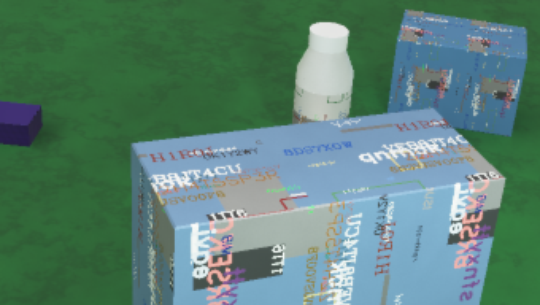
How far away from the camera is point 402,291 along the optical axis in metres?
0.448

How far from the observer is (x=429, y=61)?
0.879m

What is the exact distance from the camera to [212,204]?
0.404m

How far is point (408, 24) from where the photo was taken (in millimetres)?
904

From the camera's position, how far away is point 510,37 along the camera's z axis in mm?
896
